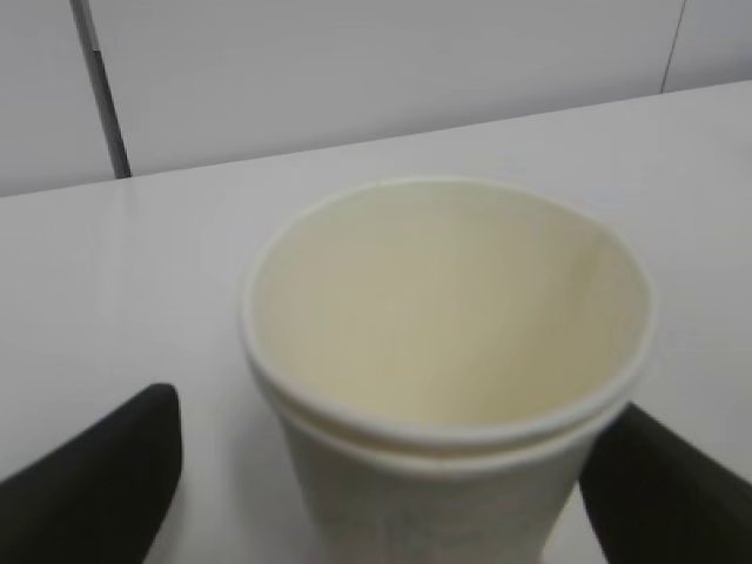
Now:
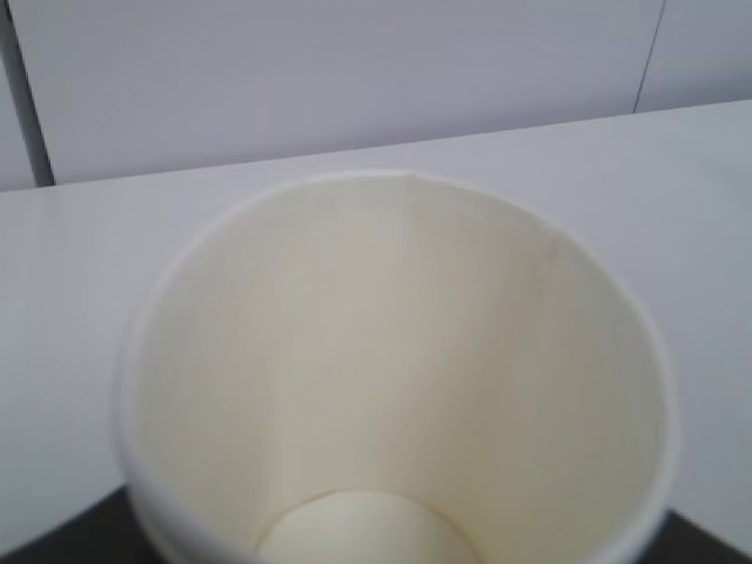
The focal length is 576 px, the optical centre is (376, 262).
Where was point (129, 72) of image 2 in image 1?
[194, 72]
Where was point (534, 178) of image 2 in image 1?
[560, 159]
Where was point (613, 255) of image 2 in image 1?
[633, 229]
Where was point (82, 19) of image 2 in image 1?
[154, 27]
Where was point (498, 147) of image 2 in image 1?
[527, 130]
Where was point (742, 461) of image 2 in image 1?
[737, 403]
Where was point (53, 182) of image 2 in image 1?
[129, 173]
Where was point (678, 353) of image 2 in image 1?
[687, 314]
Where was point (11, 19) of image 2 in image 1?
[93, 29]
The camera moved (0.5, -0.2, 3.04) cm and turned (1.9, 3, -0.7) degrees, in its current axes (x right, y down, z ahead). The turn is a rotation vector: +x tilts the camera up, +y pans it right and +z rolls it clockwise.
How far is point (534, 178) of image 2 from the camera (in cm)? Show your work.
In image 1: (560, 159)
Lens distortion: small
Without the rotation = (560, 159) rotated by (-1.9, -3, 0.7) degrees = (528, 182)
Shift in x = 528 − 534 = -6 px, too small to triangulate
Estimated depth ≈ 30.9 cm
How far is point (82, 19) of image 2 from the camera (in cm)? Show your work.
In image 1: (154, 27)
Lens distortion: small
Without the rotation = (154, 27) rotated by (-1.9, -3, 0.7) degrees = (125, 41)
Shift in x = 125 − 82 = 43 px
Pixels from centre = 125 − 376 = -251 px
Depth = (focal length × move right − pixels from centre × move ahead) / shift = (576 × 0.5 − (-251) × 3.04) / 43 = (288 − (-763.04)) / 43 = 1051.04 / 43 = 24.4 cm
